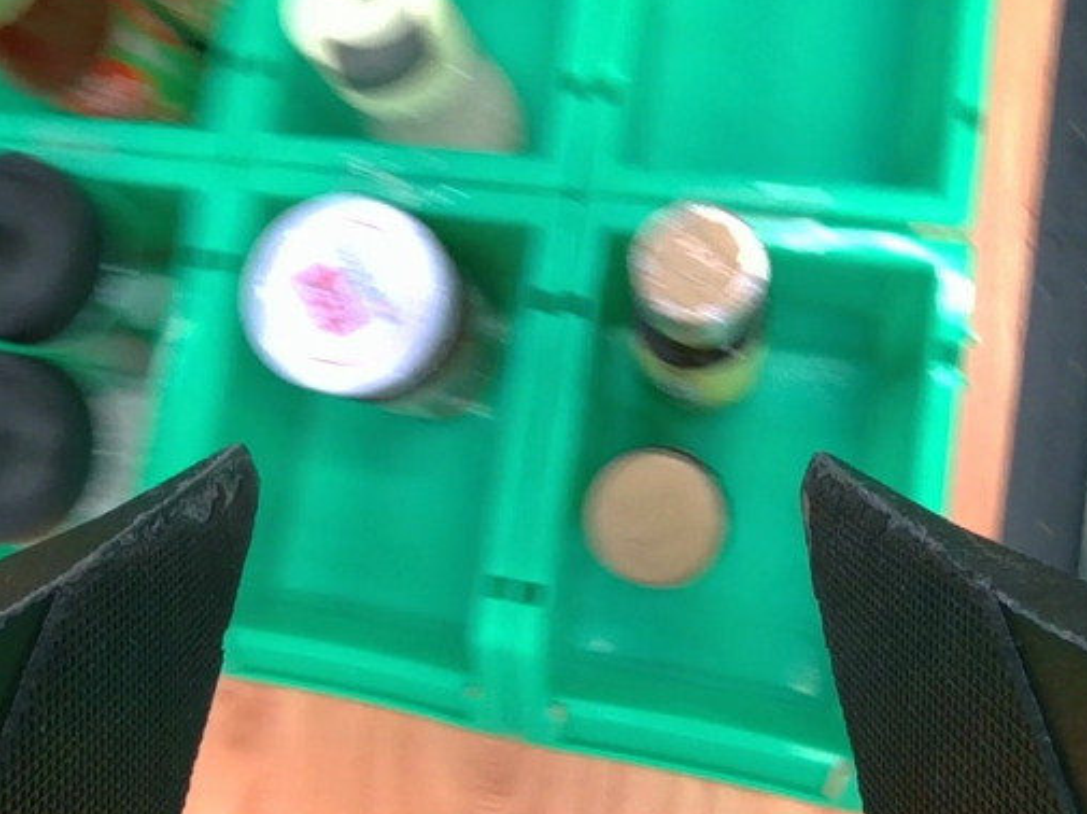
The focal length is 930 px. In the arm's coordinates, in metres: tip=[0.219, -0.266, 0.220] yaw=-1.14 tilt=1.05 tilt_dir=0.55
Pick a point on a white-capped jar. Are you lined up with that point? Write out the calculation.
White-capped jar: at (369, 319)
Where the gripper would land if it went straight down: (584, 485)
Gap right in the picture ≈ -0.074 m
Gap up in the picture ≈ 0.050 m
Picture right, in the arm's axes = (cos(yaw), sin(yaw)) = (cos(-1.14), sin(-1.14)) = (0.418, -0.909)
Picture up, in the arm's axes = (-sin(yaw), cos(yaw)) = (0.909, 0.418)
Move = gap right × picture right + gap up × picture up = -0.074 × (0.418, -0.909) + 0.050 × (0.909, 0.418) = (0.015, 0.088) m
New position = tip + move = (0.219, -0.266) + (0.015, 0.088) = (0.234, -0.178) m
Length of the move = √(0.015² + 0.088²) = 0.089 m
Lined up (within 0.02 m)? 0.089 ≥ 0.02, so no
